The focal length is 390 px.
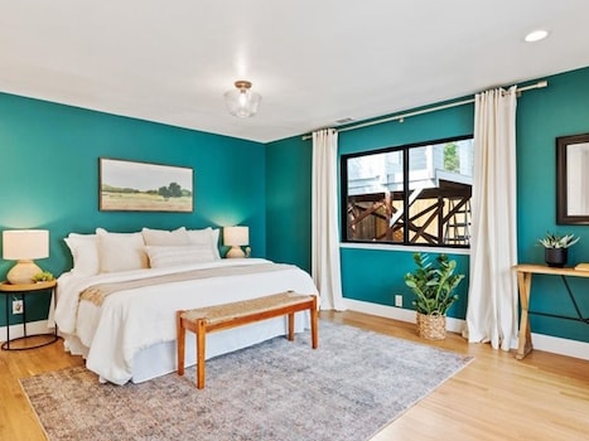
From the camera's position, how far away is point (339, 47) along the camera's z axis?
9.00 ft

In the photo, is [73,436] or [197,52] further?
[197,52]

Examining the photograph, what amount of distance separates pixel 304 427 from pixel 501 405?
1.24 meters

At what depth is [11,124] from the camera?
12.1 feet

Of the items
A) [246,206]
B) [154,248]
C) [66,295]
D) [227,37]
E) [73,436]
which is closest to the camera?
[73,436]

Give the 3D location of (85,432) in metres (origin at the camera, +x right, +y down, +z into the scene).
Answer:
(-1.12, 1.14, 2.05)

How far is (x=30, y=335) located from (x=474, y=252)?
14.2 feet

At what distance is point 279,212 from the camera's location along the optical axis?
5.80 metres

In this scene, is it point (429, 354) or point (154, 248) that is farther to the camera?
point (154, 248)

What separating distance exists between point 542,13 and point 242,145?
4.07m

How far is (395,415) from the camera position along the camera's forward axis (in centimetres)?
225

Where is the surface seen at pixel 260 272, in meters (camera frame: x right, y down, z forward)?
(-0.32, 0.49, 3.64)

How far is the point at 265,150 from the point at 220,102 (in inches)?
81.4

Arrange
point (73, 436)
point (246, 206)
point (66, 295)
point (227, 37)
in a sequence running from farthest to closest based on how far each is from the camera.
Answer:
point (246, 206)
point (66, 295)
point (227, 37)
point (73, 436)

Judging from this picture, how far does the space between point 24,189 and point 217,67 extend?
2.31m

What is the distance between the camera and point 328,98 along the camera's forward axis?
3.90m

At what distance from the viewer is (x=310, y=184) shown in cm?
535

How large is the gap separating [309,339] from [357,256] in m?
1.49

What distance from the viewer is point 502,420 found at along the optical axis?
219 centimetres

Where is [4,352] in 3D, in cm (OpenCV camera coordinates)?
(-249, 113, 330)

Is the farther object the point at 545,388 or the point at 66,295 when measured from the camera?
the point at 66,295

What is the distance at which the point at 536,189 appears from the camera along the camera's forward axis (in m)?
3.39

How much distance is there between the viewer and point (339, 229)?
501 centimetres
